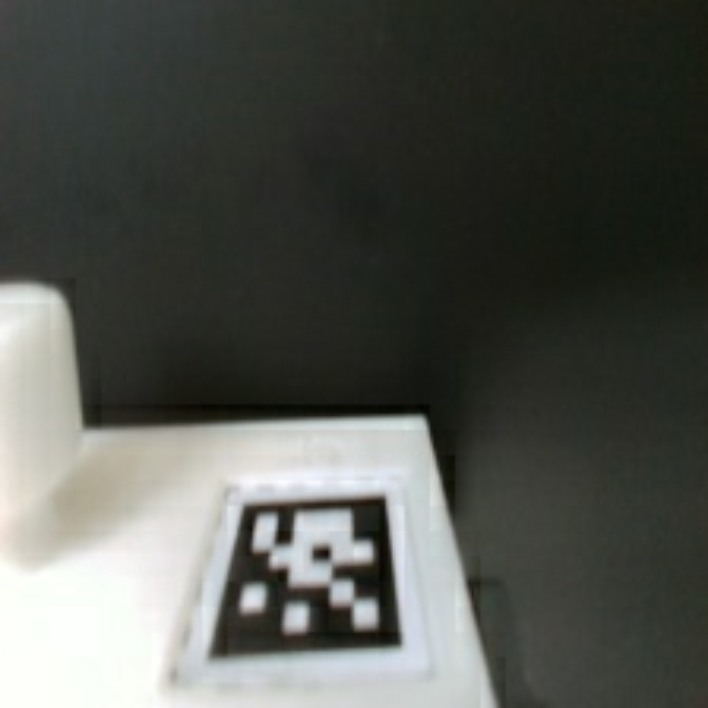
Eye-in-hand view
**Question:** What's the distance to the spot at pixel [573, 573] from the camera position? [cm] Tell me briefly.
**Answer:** Close to 10.1 centimetres.

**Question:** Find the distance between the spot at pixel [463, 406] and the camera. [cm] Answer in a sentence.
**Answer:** The spot at pixel [463, 406] sits about 9.4 centimetres away.

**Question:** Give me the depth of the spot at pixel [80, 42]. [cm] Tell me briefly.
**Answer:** About 8.0 centimetres from the camera.

